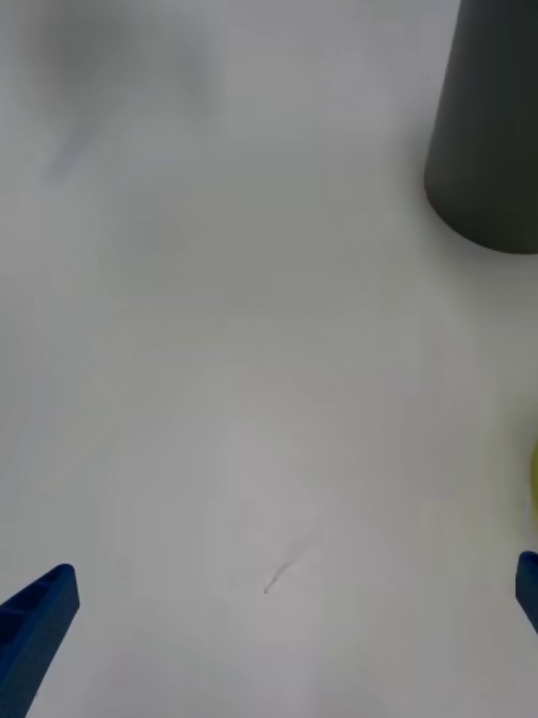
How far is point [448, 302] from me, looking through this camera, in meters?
roughly 0.490 m
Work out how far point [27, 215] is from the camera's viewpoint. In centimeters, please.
roughly 51.0 cm
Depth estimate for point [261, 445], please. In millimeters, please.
roughly 415 mm
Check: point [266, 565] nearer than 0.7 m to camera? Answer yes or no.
yes
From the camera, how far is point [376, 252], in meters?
roughly 0.512 m
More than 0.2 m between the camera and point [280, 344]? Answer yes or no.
yes
